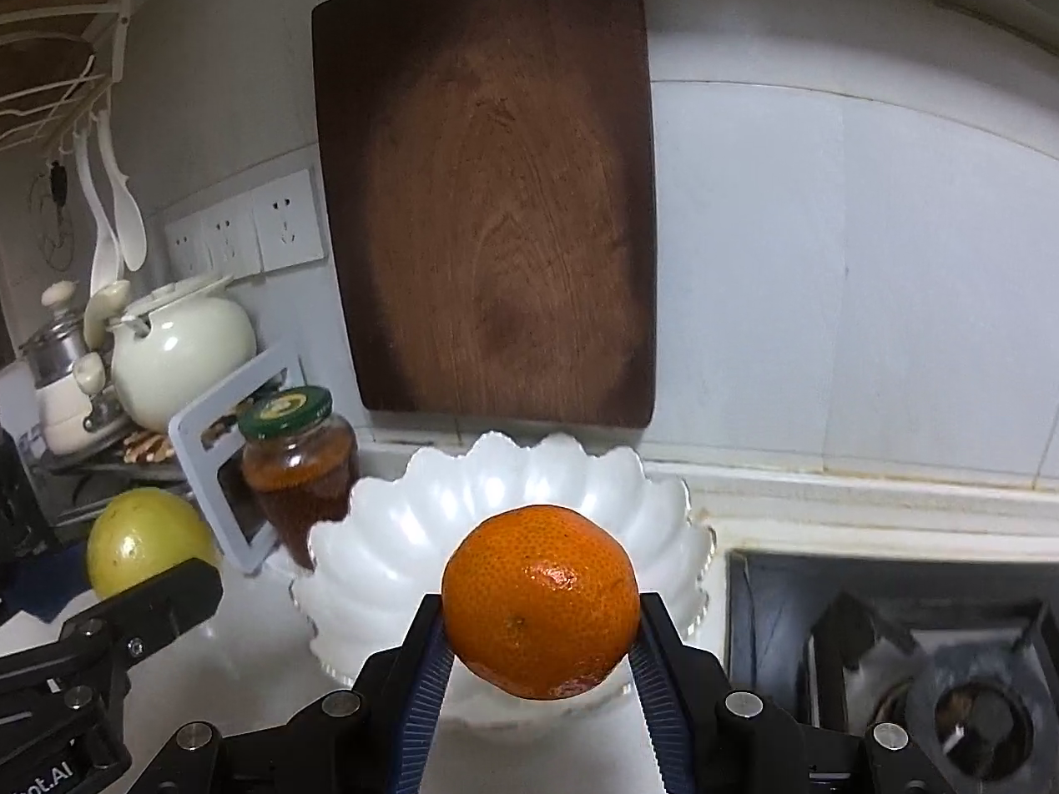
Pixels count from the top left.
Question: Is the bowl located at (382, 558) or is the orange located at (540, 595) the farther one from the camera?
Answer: I think the bowl.

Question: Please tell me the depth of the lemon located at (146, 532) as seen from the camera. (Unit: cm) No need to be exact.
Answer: The lemon located at (146, 532) sits about 11 centimetres away.

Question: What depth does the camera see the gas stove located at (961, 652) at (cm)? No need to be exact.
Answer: Around 22 centimetres.

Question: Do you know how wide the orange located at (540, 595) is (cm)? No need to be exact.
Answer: Just about 4 centimetres.

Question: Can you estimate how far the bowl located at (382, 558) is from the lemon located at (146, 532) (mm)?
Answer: My estimate is 283 millimetres.

